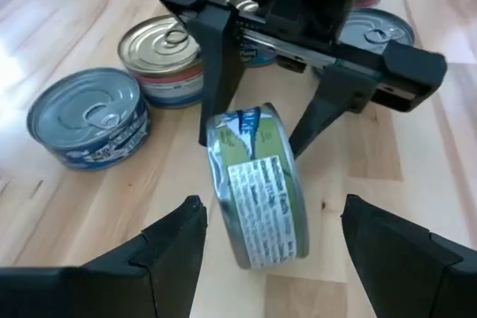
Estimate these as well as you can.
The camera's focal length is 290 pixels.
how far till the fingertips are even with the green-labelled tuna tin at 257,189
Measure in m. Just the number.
0.015
